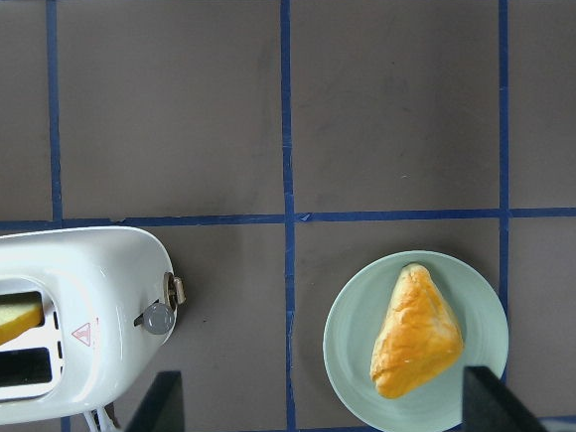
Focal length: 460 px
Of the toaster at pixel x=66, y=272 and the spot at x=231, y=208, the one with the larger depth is the spot at x=231, y=208.
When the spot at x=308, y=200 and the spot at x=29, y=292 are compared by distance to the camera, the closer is the spot at x=29, y=292.
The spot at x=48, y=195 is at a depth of forty-eight centimetres.
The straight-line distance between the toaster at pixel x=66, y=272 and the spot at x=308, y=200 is twenty-five centimetres.
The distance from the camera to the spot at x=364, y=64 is forty-nine centimetres.
